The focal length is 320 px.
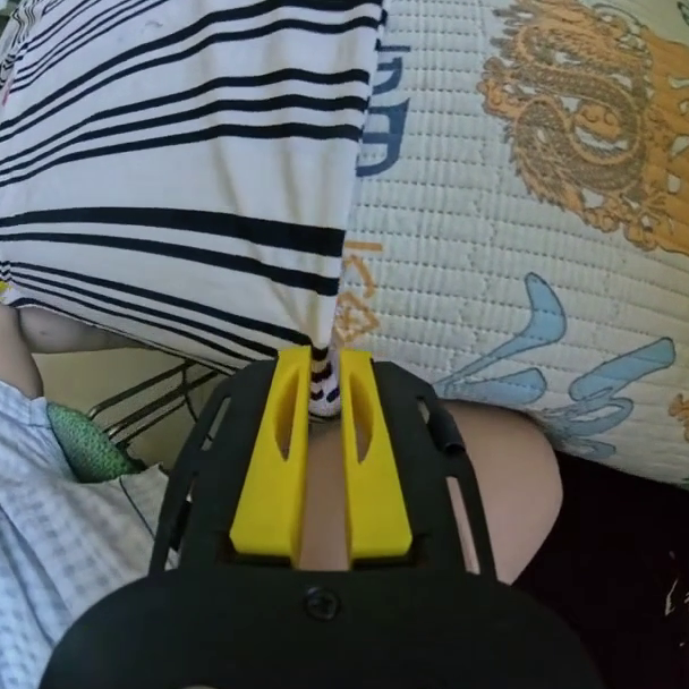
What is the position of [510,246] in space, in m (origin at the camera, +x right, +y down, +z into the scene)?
(0.078, -0.046, 0.134)

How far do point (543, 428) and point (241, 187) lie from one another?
220 mm

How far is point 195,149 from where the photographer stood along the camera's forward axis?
159 mm

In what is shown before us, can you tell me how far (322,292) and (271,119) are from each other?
0.328 feet

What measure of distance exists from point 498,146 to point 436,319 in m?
0.090

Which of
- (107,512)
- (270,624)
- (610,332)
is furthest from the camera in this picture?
(107,512)

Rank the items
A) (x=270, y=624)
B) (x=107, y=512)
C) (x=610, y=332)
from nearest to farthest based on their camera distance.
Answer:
1. (x=270, y=624)
2. (x=610, y=332)
3. (x=107, y=512)

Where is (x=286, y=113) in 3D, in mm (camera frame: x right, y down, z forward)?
(-29, -122, 141)

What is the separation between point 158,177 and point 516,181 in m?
0.208

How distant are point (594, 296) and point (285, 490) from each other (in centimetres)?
15.9

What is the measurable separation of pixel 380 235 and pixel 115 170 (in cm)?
20.2

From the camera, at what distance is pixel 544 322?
0.136m

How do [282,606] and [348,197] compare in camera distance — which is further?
[348,197]

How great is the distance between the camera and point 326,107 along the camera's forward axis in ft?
0.440

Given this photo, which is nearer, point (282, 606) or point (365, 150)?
point (282, 606)

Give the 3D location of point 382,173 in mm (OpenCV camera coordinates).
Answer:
(19, -83, 142)

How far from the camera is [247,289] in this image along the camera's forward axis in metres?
0.169

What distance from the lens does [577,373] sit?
137 mm

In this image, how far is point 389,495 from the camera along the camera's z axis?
67mm

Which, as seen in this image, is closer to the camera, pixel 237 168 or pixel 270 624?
pixel 270 624

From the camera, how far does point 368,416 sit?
0.090 m

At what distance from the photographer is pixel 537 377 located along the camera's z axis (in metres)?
0.144

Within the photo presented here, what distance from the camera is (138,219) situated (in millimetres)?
180
